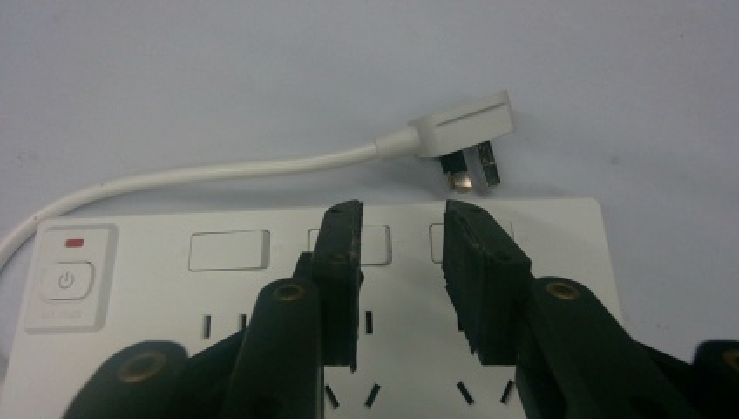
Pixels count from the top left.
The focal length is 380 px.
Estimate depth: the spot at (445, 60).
7.1 in.
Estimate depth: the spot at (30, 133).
7.1 in.
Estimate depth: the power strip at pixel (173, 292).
5.3 in.
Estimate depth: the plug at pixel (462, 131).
5.3 in.
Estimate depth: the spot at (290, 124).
6.9 in.
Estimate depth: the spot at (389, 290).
5.1 in.
